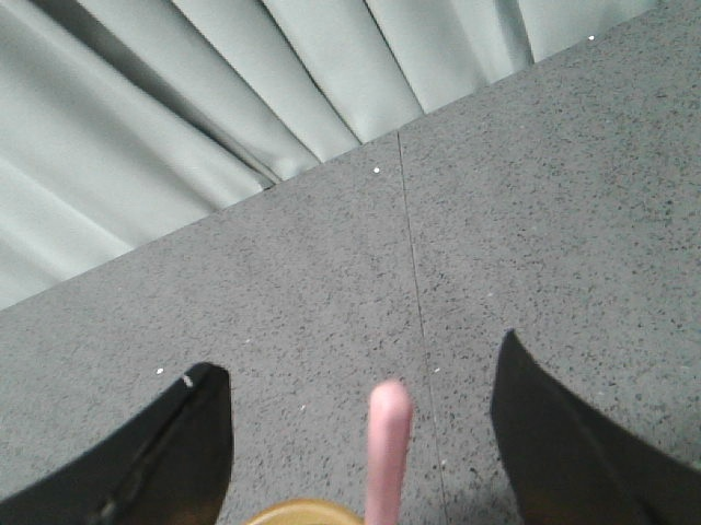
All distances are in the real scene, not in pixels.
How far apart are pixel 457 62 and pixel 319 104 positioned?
0.436ft

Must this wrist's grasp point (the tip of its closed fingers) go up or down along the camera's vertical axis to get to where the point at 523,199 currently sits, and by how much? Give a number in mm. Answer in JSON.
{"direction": "up", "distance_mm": 69}

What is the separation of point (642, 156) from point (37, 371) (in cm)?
61.5

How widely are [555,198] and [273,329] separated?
242mm

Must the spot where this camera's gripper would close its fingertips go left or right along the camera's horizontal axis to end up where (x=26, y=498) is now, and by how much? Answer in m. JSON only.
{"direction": "left", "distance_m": 0.043}

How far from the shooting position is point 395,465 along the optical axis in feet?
0.395

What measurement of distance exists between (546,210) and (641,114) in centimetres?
10.2

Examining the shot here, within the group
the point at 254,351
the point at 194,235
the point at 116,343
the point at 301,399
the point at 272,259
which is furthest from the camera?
the point at 194,235

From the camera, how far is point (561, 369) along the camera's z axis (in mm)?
307

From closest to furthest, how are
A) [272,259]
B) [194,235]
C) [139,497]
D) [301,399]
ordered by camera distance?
[139,497], [301,399], [272,259], [194,235]

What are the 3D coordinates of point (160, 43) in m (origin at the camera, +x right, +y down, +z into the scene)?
(-0.159, -0.176, 0.462)

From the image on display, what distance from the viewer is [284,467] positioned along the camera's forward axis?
35.7 cm

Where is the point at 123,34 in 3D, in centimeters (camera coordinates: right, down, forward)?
(-18.7, -18.0, 45.3)

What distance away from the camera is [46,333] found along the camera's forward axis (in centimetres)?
63.8

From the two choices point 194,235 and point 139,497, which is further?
point 194,235

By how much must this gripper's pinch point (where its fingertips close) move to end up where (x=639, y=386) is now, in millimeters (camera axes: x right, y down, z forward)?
(148, 39, 164)

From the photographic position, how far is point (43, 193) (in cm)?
58.9

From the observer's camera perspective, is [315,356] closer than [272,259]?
Yes

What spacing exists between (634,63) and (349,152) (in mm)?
260

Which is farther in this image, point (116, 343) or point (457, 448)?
point (116, 343)

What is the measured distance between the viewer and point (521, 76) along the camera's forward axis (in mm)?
492

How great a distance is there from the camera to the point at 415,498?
30.2 centimetres

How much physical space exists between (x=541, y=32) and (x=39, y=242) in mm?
592

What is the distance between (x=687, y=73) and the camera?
0.396m

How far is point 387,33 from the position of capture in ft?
1.530

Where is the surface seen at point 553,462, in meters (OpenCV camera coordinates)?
(0.032, 0.033, 0.085)

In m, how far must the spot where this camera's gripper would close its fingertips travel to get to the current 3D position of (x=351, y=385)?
0.263
